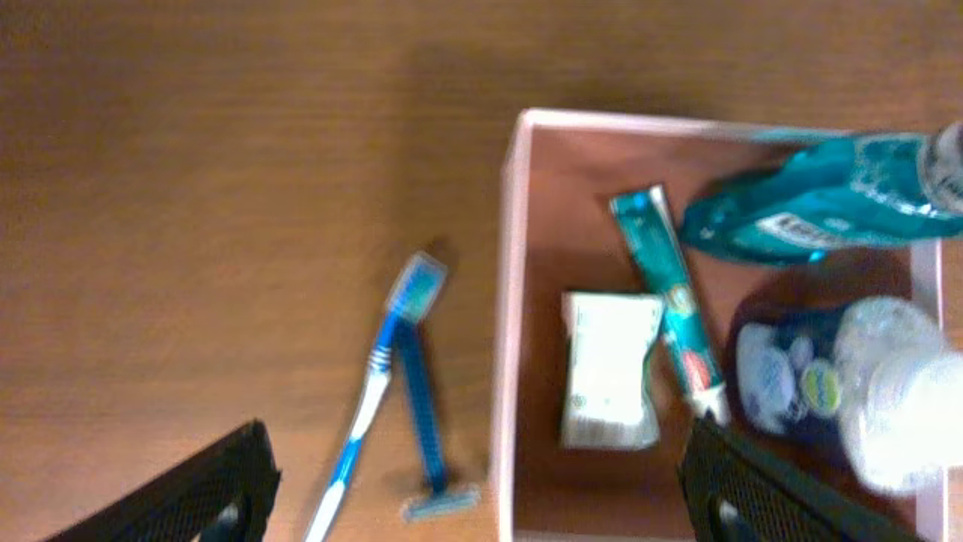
If the column index for the teal toothpaste tube at <640, 210> were accidentally copied from the toothbrush at <419, 280>, would it be too small or too large, with columns numbered left to right?
Too small.
Does moving the teal toothpaste tube at <640, 210> to the image centre require increasing its x-coordinate?
No.
